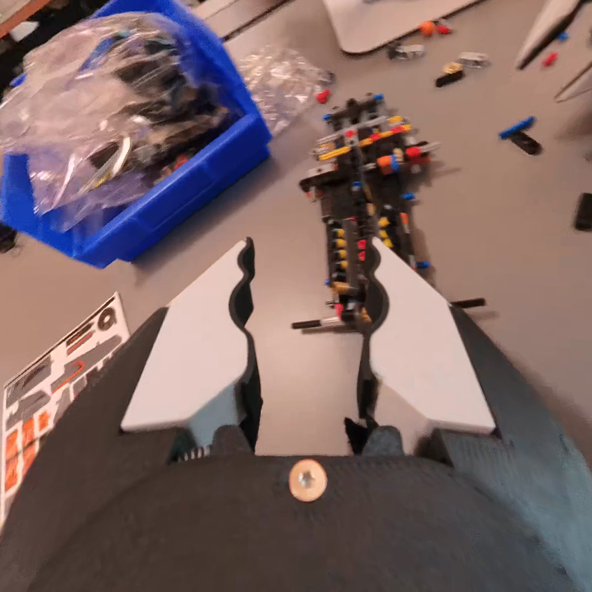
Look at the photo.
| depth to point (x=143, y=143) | 259 millimeters. |
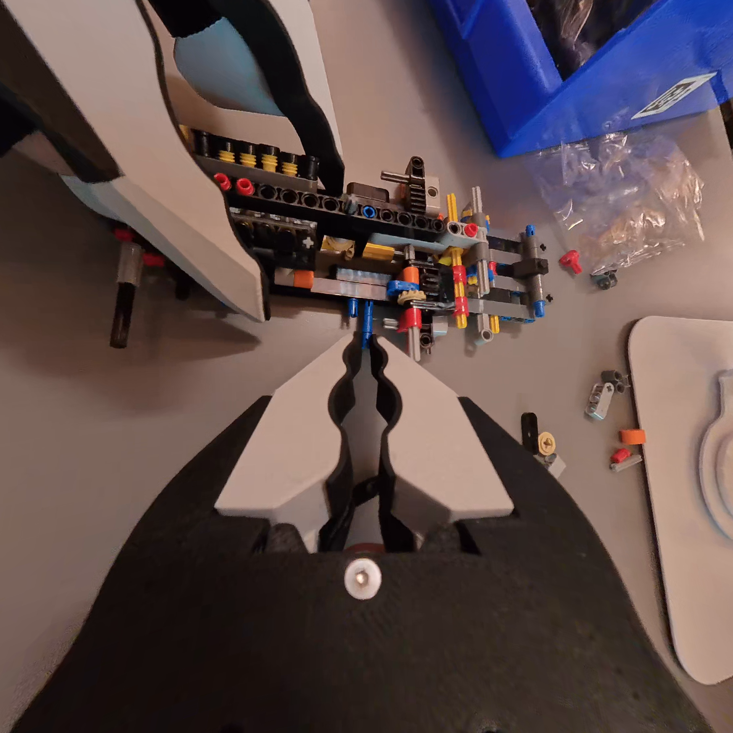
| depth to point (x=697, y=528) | 199 millimeters. |
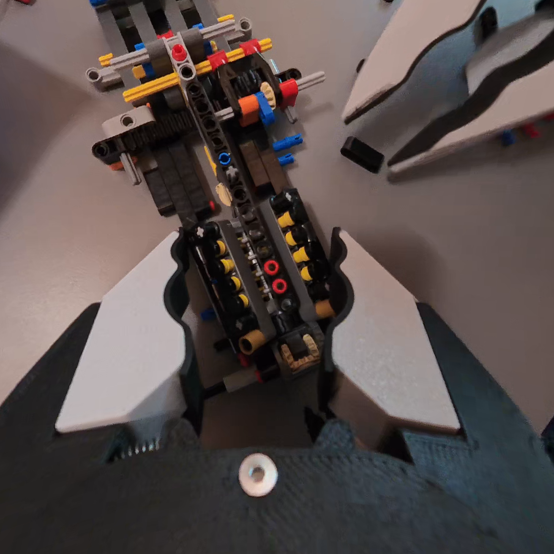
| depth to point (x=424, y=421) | 64 millimeters. |
